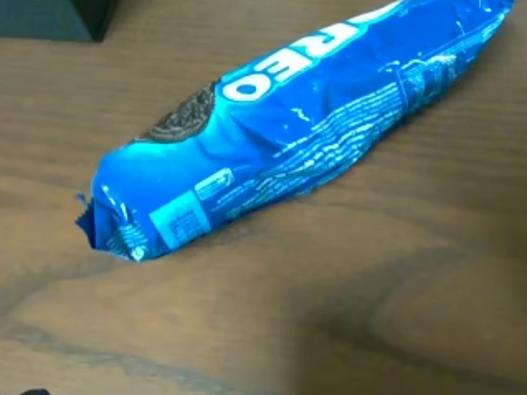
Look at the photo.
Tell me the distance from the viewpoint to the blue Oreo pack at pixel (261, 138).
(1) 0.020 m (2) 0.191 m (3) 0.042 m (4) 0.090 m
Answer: (2)
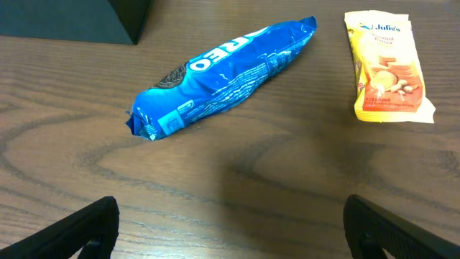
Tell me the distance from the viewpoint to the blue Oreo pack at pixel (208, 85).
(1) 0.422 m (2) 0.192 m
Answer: (2)
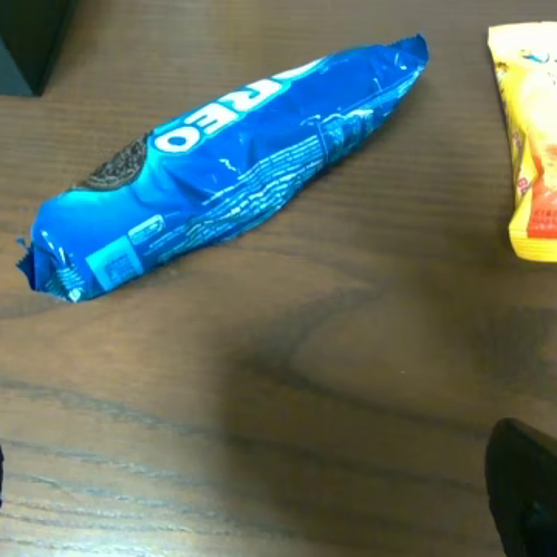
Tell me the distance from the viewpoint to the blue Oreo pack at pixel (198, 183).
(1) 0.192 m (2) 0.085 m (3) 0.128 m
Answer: (1)
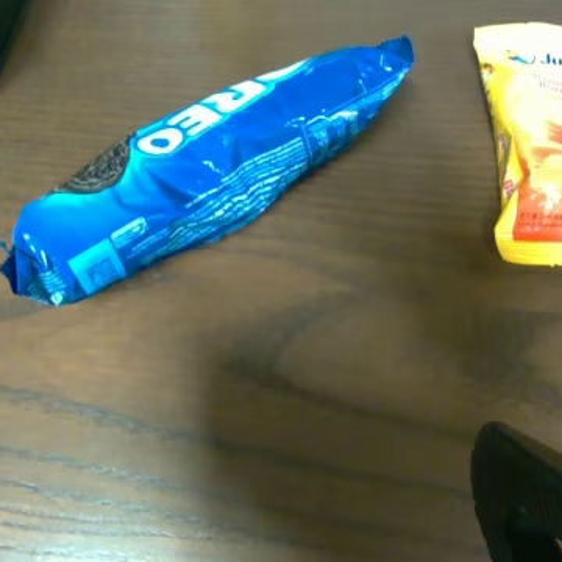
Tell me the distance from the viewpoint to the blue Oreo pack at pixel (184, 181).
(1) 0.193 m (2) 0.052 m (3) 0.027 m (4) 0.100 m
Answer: (1)
